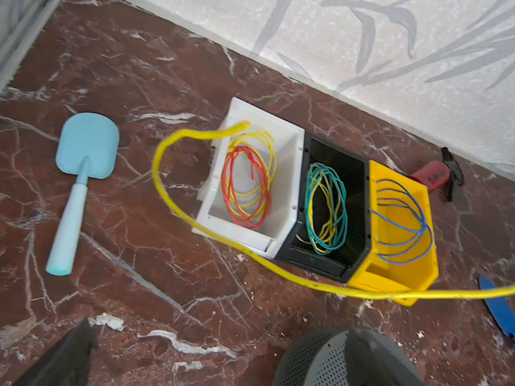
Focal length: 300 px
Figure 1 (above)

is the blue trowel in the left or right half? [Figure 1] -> Left
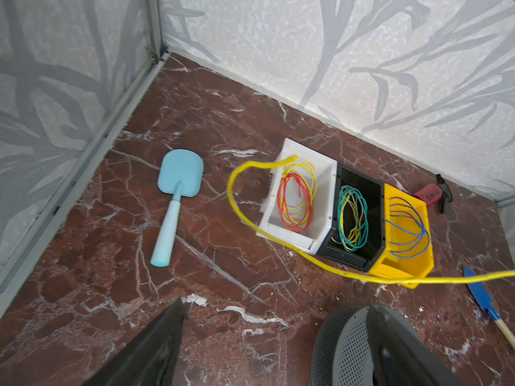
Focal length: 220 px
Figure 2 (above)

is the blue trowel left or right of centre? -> Left
